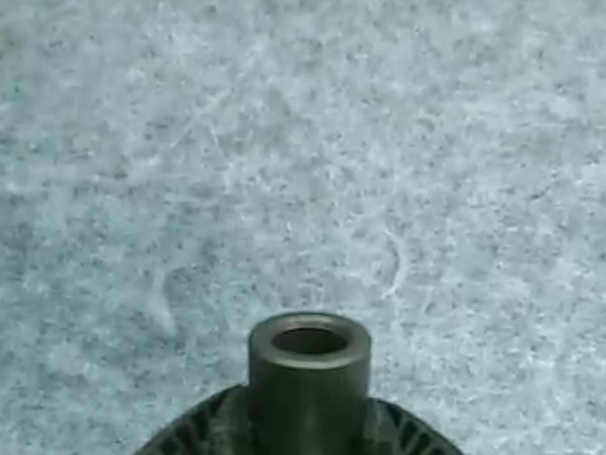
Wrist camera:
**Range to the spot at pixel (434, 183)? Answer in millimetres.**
Its depth is about 173 millimetres.

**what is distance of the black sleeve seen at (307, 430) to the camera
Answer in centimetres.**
Estimated at 11.0 centimetres.

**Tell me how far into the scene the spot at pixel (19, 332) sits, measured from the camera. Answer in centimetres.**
The spot at pixel (19, 332) sits about 17.2 centimetres away.

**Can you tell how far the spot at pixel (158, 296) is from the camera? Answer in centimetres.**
The spot at pixel (158, 296) sits about 17.2 centimetres away.

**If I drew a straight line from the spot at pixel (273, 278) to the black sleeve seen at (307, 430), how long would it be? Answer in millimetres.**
My estimate is 64 millimetres.

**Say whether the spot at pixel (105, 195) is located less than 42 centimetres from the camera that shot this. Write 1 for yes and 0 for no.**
1

